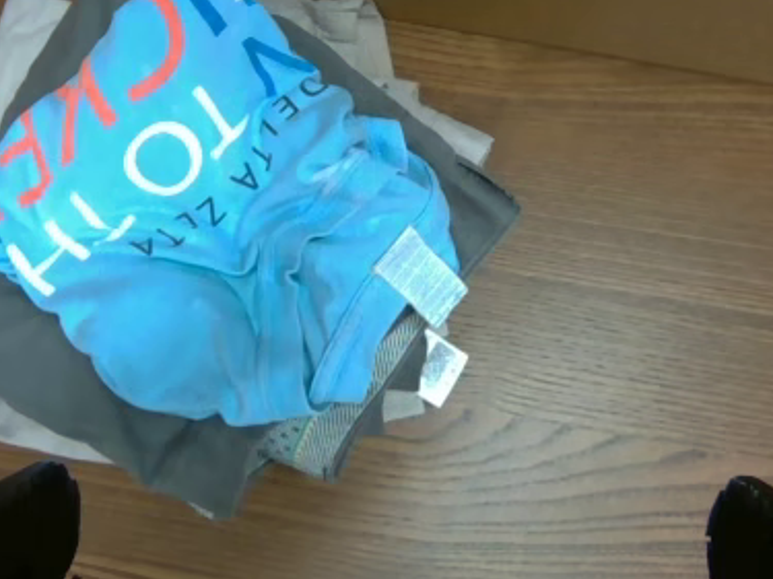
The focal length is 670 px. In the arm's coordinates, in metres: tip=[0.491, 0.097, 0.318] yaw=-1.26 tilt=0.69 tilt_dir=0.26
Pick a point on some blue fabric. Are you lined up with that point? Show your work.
Blue fabric: pixel (196, 200)
Going straight down, the gripper lands at: (371, 440)
Error right in the picture ≈ -0.090 m
Error up in the picture ≈ 0.116 m
Picture right, in the arm's axes = (cos(yaw), sin(yaw)) = (cos(-1.26), sin(-1.26)) = (0.306, -0.952)
Picture up, in the arm's axes = (-sin(yaw), cos(yaw)) = (0.952, 0.306)
Move = error right * picture right + error up * picture up = -0.090 * (0.306, -0.952) + 0.116 * (0.952, 0.306) = (0.083, 0.121) m
Goal = tip + move = (0.491, 0.097) + (0.083, 0.121) = (0.574, 0.218) m
Length of the move = sqrt(0.083^2 + 0.121^2) = 0.147 m
Lined up (within 0.02 m)? 0.147 >= 0.02, so no
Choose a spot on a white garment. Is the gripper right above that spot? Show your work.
White garment: pixel (343, 21)
Going straight down, the gripper lands at: (371, 440)
Error right in the picture ≈ -0.024 m
Error up in the picture ≈ 0.270 m
Picture right, in the arm's axes = (cos(yaw), sin(yaw)) = (cos(-1.26), sin(-1.26)) = (0.306, -0.952)
Picture up, in the arm's axes = (-sin(yaw), cos(yaw)) = (0.952, 0.306)
Move = error right * picture right + error up * picture up = -0.024 * (0.306, -0.952) + 0.270 * (0.952, 0.306) = (0.250, 0.105) m
Goal = tip + move = (0.491, 0.097) + (0.250, 0.105) = (0.741, 0.202) m
Length of the move = sqrt(0.250^2 + 0.105^2) = 0.271 m
Lined up (within 0.02 m)? 0.271 >= 0.02, so no
